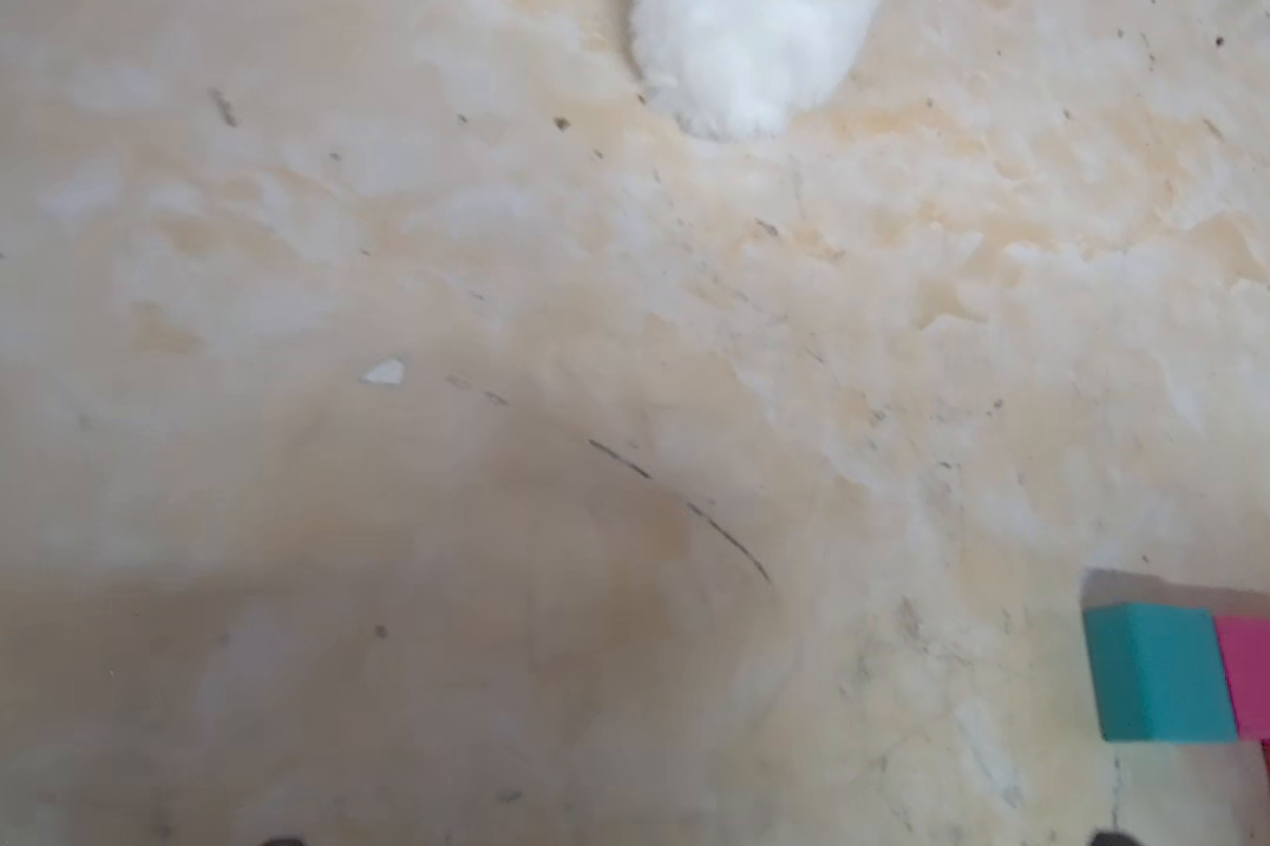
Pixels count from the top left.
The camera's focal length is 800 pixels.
Width across the teal block at x=1154, y=650, please. I need it in centimeters. No need to be exact.
=> 3 cm
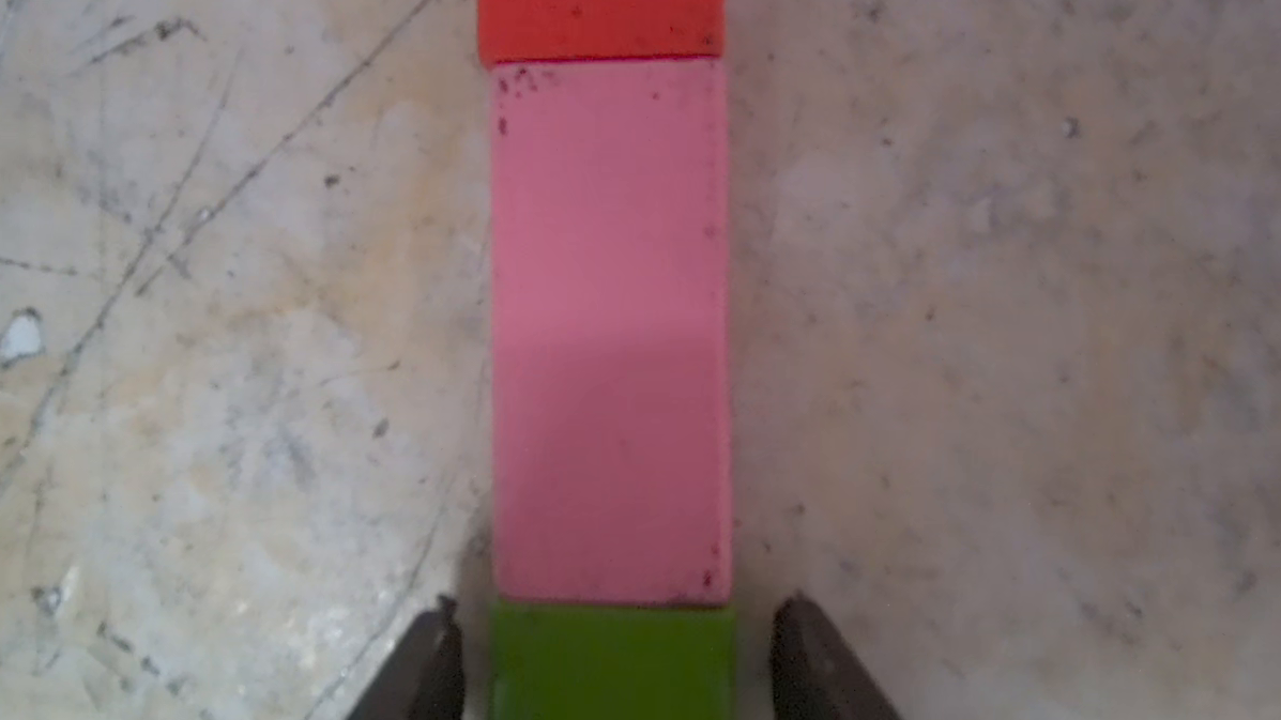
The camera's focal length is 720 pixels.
Width across the pink block at x=612, y=136, please. I need it in centimeters. No need to be exact.
=> 3 cm
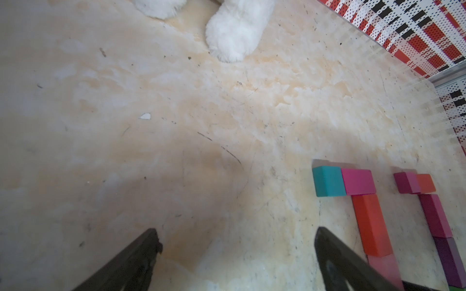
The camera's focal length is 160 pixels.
Width across the red-orange block at x=368, y=210, please. I need it in centimeters. No need to be exact.
=> 3 cm
